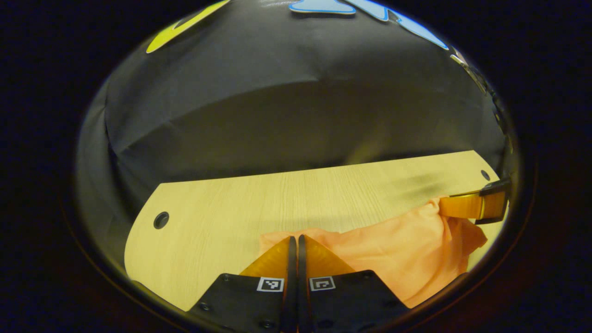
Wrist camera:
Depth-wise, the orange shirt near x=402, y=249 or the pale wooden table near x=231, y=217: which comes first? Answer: orange shirt
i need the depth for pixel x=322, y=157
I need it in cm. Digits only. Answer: 30.2
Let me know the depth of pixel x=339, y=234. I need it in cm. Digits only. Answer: 17.4
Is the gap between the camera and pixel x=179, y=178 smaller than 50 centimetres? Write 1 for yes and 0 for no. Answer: 1
